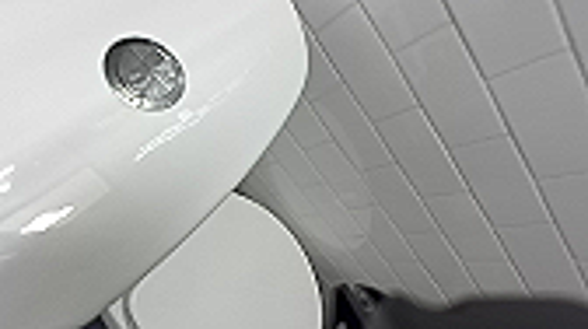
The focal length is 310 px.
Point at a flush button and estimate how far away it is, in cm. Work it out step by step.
Pixel: (145, 75)
Edges: (121, 97), (166, 52)
Size in the image = √((166 - 121)² + (97 - 52)²) = 64 px
Actual size ≈ 4.9 cm
Distance = focal length × actual size / size in the image = 310 × 4.9 / 64 = 23.7 cm
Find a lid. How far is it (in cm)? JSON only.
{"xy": [229, 281], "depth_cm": 63.0}
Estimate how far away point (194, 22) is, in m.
0.26
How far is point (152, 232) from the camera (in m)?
0.22
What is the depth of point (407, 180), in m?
0.50
